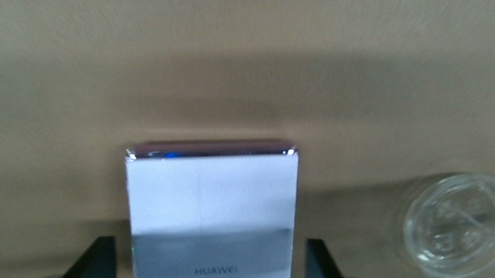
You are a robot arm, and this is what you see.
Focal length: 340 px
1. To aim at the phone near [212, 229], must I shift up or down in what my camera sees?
up
